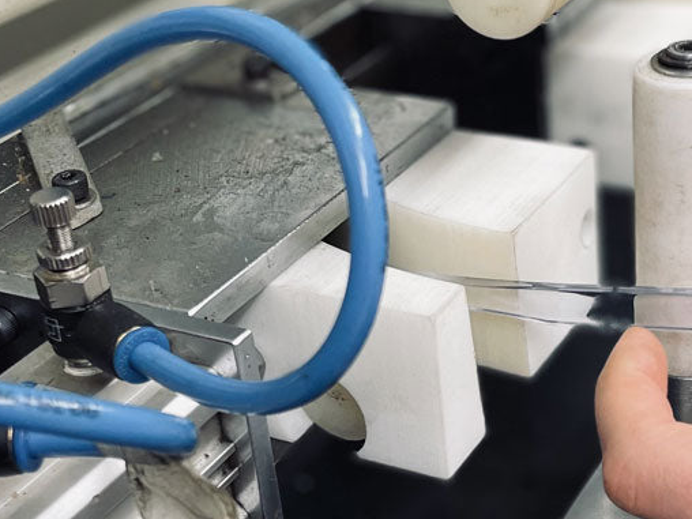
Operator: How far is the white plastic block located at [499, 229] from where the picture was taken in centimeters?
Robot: 60.7 centimetres
